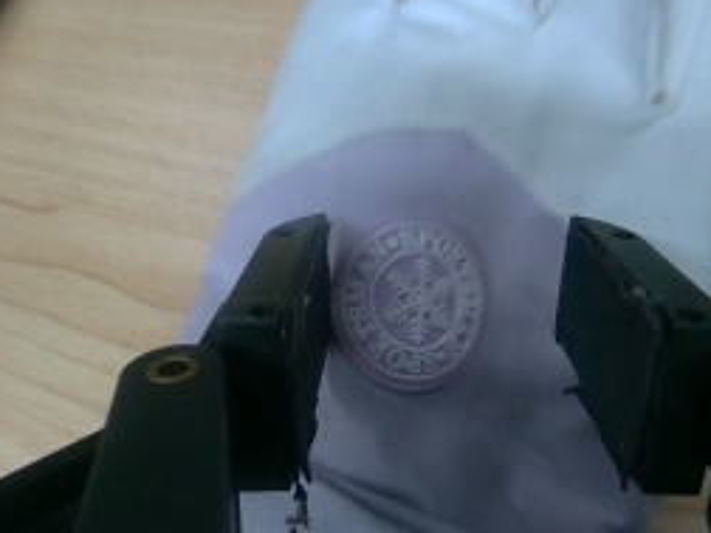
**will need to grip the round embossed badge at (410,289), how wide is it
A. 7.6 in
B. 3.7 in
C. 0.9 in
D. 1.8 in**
C.

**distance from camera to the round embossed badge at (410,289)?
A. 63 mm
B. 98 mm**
B.

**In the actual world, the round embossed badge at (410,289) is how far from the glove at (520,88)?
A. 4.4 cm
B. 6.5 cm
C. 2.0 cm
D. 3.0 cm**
A.

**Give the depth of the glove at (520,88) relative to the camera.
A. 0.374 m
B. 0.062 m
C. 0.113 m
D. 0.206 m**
C.

